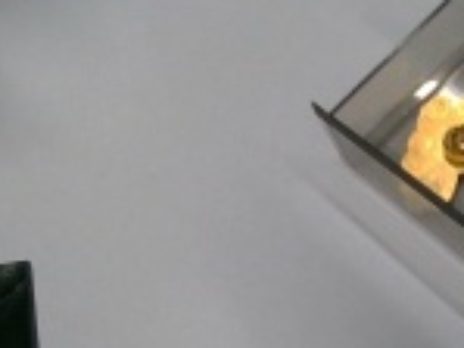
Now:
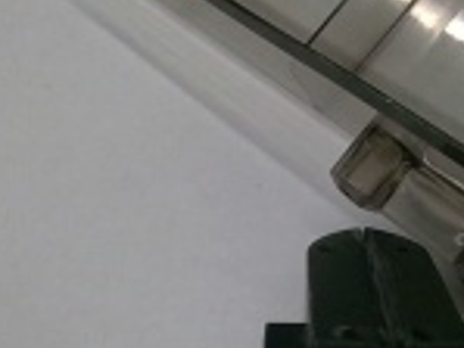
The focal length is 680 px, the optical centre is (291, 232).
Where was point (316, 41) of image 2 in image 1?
out of view
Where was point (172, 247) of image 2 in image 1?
out of view
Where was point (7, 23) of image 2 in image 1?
[265, 201]
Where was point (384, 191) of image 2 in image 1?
out of view
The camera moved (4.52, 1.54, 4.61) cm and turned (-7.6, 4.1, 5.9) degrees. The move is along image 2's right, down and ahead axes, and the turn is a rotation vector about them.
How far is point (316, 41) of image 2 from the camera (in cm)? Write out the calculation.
Same point in image 1: out of view, so can't triangulate
Depth: about 13.8 cm
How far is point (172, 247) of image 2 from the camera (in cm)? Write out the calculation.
Same point in image 1: out of view, so can't triangulate
Depth: about 13.4 cm
